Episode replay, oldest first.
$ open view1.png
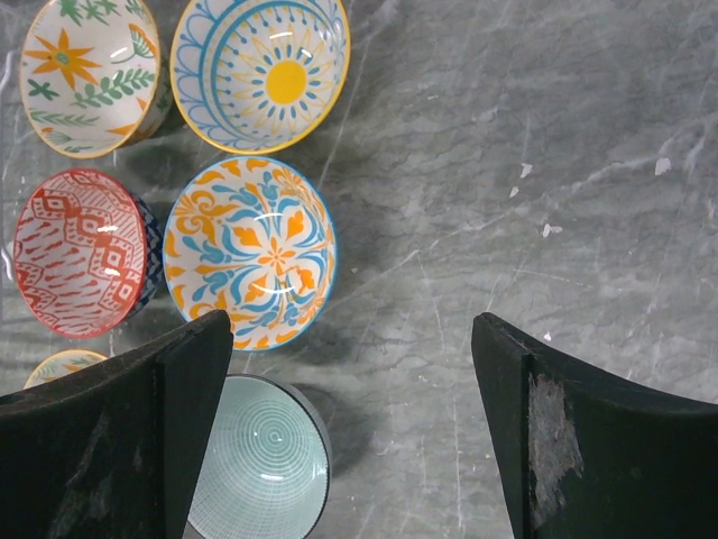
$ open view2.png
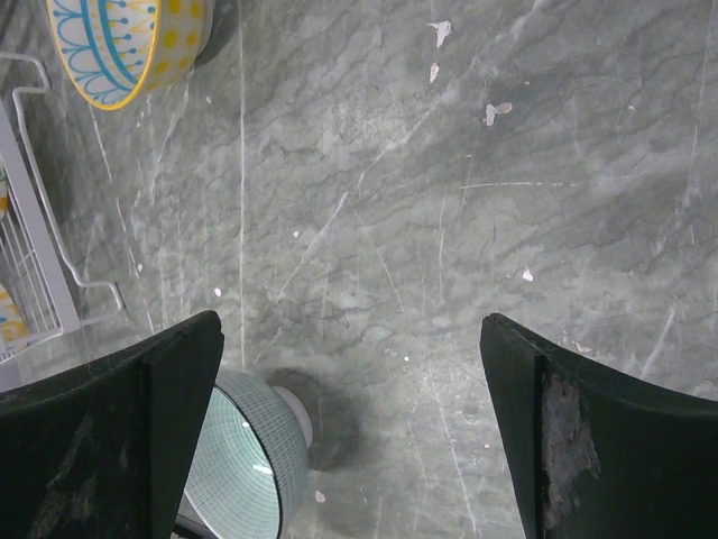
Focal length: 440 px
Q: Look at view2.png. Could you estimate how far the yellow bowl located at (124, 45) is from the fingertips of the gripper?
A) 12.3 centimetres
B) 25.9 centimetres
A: B
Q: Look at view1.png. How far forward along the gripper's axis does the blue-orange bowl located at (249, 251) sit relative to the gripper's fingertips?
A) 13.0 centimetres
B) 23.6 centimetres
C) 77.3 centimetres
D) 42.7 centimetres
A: A
